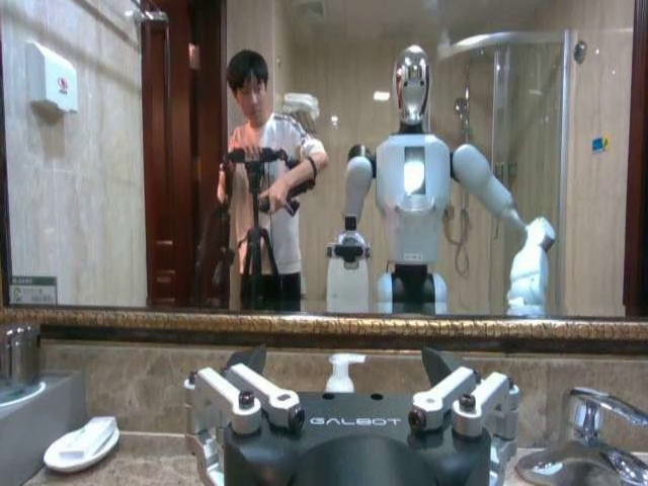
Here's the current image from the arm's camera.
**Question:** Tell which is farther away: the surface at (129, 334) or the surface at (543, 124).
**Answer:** surface at (543, 124)

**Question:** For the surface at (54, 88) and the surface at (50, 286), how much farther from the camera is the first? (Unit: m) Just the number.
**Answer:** 0.172

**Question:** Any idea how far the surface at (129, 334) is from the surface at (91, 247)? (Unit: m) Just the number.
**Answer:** 0.507

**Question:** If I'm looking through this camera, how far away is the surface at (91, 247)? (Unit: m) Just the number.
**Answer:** 0.950

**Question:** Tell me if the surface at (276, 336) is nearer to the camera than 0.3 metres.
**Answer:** No.

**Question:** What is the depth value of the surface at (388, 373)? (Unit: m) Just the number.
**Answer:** 0.570

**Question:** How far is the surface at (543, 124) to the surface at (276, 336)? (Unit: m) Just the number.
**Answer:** 2.310

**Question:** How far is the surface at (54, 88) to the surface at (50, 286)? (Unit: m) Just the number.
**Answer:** 0.399

